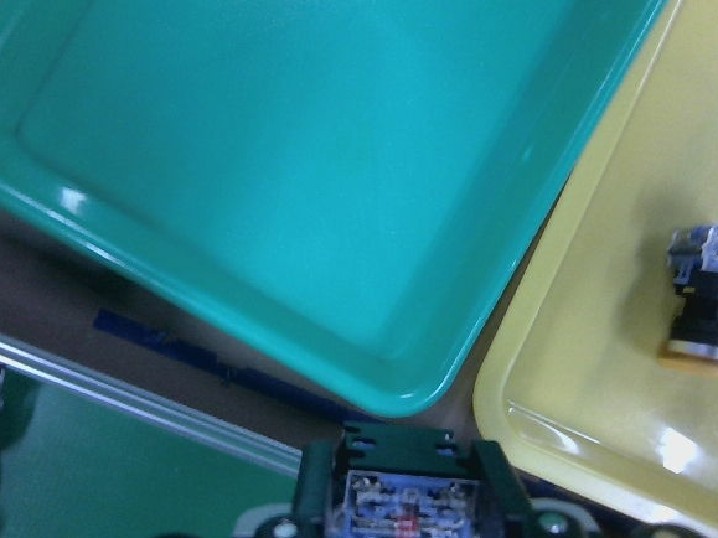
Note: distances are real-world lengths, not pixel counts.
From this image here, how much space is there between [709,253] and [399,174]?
158mm

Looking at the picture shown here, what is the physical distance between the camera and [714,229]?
0.936 ft

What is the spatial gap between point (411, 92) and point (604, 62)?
0.09 meters

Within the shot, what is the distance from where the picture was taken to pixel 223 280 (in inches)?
10.66

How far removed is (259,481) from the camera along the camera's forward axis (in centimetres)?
22.1

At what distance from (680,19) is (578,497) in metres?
0.26

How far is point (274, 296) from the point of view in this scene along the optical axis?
0.921 ft

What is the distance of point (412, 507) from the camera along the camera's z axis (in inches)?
4.95

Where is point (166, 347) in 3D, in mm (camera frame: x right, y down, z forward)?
(-93, 38, 279)

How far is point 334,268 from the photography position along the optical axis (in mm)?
284

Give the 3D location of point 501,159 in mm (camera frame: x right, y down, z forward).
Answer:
(71, -55, 289)

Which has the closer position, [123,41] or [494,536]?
[494,536]

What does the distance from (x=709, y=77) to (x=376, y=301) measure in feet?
0.71

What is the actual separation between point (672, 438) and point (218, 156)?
284 mm

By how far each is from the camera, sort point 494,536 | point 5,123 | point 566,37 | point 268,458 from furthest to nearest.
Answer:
1. point 566,37
2. point 5,123
3. point 268,458
4. point 494,536

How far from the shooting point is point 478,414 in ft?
0.89

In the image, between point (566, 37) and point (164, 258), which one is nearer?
point (164, 258)

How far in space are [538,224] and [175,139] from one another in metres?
0.17

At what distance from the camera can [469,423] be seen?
0.30 meters

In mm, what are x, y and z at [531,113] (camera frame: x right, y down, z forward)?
(86, -78, 289)

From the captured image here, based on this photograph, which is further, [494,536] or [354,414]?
[354,414]

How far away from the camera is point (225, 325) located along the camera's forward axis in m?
0.25

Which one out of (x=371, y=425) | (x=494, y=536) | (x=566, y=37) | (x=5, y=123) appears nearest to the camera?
(x=494, y=536)
